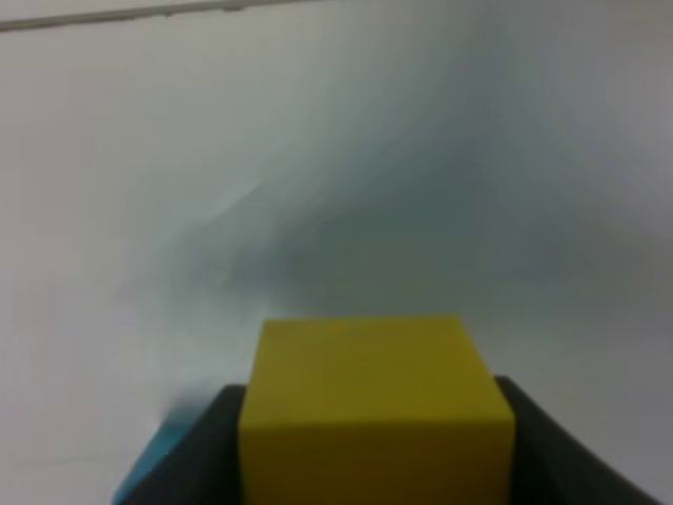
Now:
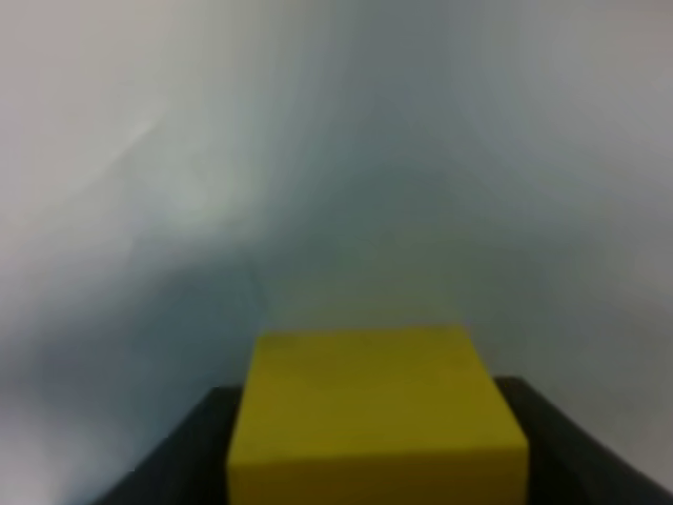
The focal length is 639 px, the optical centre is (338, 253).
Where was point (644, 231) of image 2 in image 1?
[567, 282]
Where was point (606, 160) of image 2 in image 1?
[543, 234]
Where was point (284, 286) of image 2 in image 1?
[333, 296]
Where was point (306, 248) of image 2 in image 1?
[349, 273]
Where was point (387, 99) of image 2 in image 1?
[406, 186]
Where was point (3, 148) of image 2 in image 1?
[176, 197]
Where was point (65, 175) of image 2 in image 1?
[209, 216]
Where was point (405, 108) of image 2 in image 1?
[417, 192]
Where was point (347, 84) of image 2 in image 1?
[383, 175]
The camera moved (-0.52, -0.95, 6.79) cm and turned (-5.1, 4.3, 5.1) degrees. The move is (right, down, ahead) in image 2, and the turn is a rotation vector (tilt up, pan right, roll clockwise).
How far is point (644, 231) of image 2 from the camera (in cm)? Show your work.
Same point in image 1: (567, 282)
Lens distortion: small
Corrected for the turn = (567, 282) rotated by (5.1, -4.3, -5.1) degrees = (514, 207)
Parallax in x = 514 − 644 = -130 px
Pixels from centre = 514 − 338 = 176 px
Depth = (focal length × move right − pixels from centre × move ahead) ÷ parallax = (639 × (-0.52) − 176 × 6.79) ÷ (-130) = (-332.28 − 1195.04) ÷ (-130) = -1527.32 ÷ (-130) = 11.7 cm
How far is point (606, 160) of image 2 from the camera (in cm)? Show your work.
Same point in image 1: (543, 234)
Lens distortion: small
Corrected for the turn = (543, 234) rotated by (5.1, -4.3, -5.1) degrees = (488, 162)
Parallax in x = 488 − 606 = -118 px
Pixels from centre = 488 − 338 = 150 px
Depth = (focal length × move right − pixels from centre × move ahead) ÷ parallax = (639 × (-0.52) − 150 × 6.79) ÷ (-118) = (-332.28 − 1018.5) ÷ (-118) = -1350.78 ÷ (-118) = 11.4 cm
